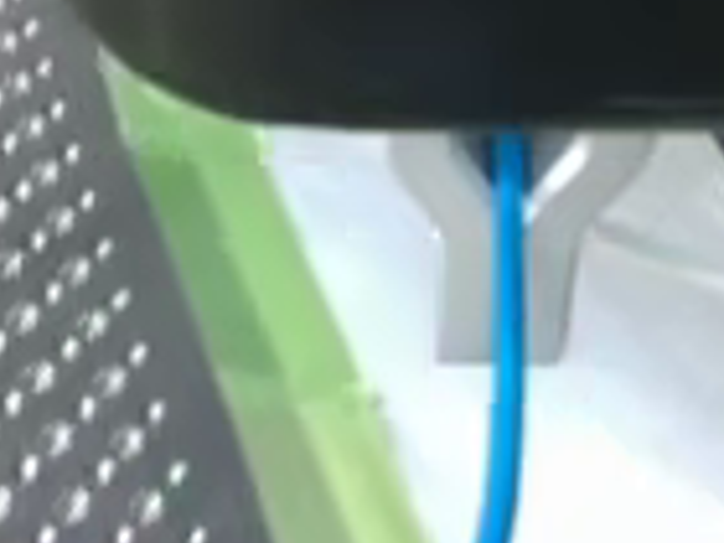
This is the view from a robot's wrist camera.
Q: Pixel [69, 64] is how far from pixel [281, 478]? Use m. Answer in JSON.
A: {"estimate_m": 0.166}
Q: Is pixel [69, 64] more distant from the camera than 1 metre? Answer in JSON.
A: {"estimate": false}
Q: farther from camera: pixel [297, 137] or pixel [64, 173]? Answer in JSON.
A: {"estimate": "pixel [297, 137]"}
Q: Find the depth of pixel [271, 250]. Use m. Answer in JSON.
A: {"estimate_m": 0.490}
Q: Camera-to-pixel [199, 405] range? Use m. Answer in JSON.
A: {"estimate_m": 0.424}
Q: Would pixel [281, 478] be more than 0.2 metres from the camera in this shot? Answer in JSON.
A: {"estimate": true}
